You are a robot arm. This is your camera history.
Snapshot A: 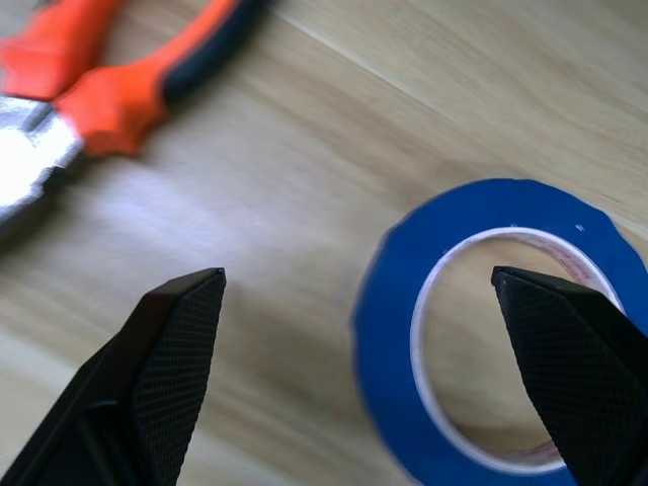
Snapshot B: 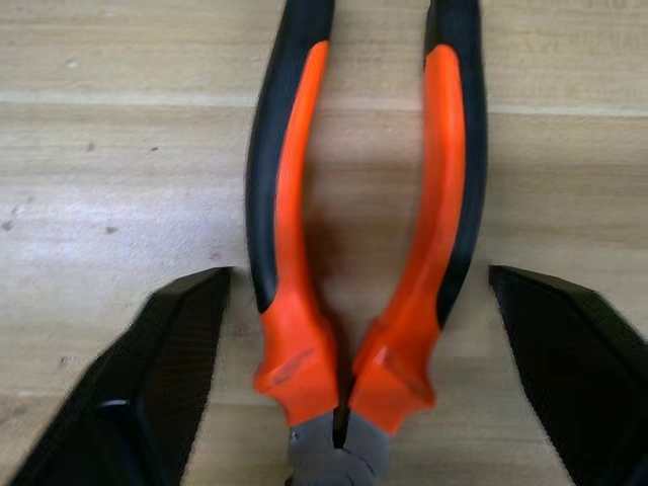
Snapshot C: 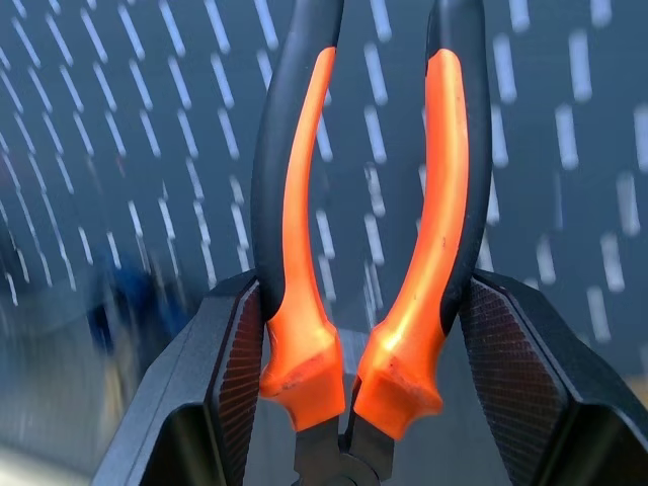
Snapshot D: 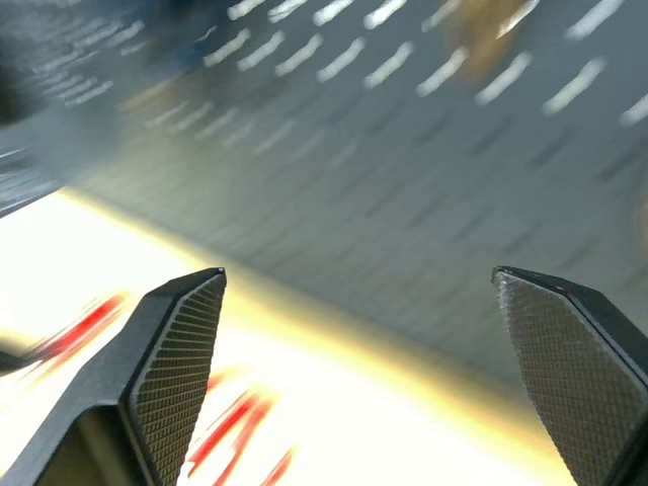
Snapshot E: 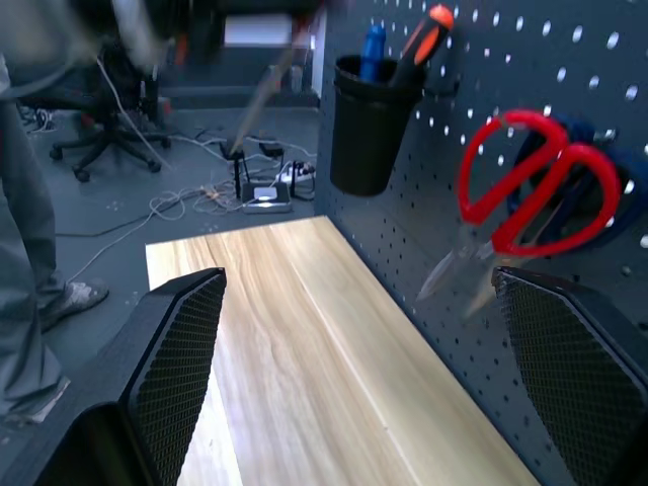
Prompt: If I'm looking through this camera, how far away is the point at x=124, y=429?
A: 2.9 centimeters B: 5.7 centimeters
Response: B

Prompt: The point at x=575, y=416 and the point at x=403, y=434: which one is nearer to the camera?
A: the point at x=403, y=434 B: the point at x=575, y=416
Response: B

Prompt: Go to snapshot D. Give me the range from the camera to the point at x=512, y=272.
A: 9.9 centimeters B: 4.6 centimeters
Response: A

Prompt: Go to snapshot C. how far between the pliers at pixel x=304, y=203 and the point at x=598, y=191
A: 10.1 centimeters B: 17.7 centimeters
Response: A

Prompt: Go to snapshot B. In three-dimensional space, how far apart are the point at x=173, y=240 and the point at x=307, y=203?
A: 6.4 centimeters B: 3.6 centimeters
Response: B

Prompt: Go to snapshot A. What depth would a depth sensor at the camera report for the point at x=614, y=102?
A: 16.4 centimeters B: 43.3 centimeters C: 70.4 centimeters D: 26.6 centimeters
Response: A

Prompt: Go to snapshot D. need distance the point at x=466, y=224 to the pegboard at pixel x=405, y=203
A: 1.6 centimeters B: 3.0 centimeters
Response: B

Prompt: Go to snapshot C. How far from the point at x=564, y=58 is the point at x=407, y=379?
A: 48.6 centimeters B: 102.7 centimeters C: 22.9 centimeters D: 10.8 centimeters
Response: D

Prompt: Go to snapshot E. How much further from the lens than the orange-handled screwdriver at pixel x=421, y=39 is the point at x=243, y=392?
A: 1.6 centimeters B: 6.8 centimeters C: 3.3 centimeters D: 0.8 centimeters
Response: B

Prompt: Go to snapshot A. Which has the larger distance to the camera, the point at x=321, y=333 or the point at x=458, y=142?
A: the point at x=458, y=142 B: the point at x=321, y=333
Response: A

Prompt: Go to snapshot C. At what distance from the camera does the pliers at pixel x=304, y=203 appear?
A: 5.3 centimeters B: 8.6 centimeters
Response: B

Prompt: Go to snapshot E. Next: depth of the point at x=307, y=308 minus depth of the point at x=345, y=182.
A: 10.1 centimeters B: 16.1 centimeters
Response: A

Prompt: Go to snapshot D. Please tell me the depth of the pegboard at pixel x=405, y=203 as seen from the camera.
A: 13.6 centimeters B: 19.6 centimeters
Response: B

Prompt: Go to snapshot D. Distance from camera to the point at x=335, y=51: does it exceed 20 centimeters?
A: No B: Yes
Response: A

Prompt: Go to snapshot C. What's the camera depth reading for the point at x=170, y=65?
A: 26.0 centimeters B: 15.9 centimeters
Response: B

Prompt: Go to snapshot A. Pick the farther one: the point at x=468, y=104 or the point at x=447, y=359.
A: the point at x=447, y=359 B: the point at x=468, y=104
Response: B

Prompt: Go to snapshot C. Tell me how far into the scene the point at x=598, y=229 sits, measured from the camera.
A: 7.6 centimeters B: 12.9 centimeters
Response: B

